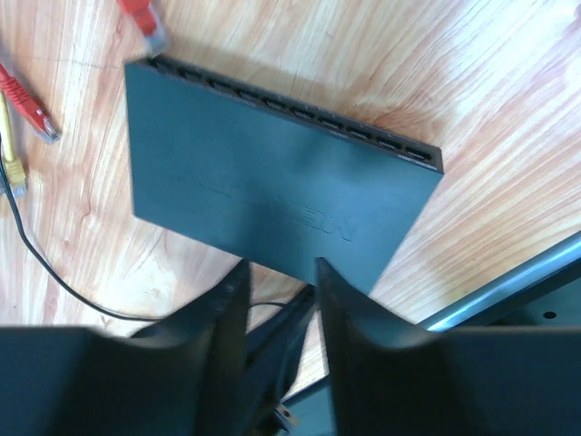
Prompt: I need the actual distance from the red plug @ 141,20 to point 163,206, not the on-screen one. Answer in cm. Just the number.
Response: 9.8

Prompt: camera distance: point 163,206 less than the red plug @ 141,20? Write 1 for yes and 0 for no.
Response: 0

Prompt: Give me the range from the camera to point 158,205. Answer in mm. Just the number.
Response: 209

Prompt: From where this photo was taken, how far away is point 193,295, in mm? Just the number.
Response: 306

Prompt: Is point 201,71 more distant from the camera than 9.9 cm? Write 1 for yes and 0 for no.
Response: 1

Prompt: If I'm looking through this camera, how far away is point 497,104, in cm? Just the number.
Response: 15.5

